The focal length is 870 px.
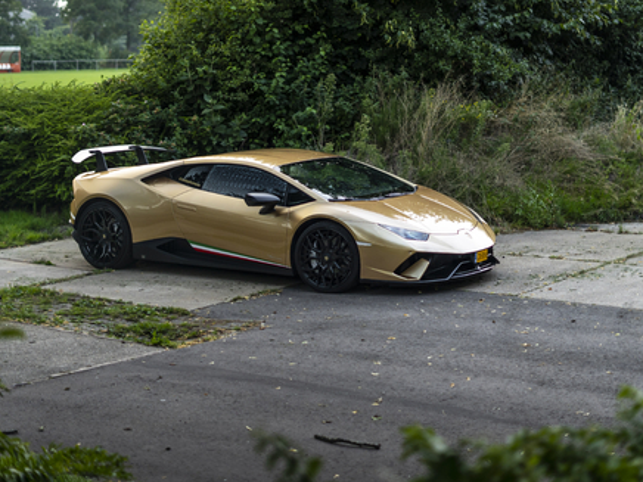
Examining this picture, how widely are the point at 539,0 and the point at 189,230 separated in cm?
958

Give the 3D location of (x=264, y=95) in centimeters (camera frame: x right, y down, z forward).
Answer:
(-95, -243, 1444)

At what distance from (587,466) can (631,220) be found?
1163 cm

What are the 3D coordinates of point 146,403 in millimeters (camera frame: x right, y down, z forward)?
(-1072, 995, 5393)

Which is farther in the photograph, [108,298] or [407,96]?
[407,96]

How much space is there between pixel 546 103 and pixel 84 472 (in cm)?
1180

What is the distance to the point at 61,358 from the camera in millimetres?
6394

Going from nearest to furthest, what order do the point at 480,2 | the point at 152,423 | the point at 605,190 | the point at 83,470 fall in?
the point at 83,470, the point at 152,423, the point at 605,190, the point at 480,2

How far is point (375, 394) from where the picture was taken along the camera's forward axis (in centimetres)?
550

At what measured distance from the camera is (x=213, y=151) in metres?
14.0

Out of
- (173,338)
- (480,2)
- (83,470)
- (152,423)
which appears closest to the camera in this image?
(83,470)

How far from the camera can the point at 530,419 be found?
4964 mm

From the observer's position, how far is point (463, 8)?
15633mm

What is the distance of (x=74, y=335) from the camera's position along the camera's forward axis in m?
7.04

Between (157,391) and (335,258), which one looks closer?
(157,391)

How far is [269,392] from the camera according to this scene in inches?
218

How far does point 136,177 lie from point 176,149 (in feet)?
13.1

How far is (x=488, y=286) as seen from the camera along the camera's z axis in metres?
8.65

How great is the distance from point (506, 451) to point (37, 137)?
13.1 meters

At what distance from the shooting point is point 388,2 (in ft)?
50.0

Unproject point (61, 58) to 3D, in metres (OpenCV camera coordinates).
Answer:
(-17.42, -12.25, 58.22)

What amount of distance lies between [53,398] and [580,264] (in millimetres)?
6116

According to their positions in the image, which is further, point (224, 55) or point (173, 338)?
point (224, 55)
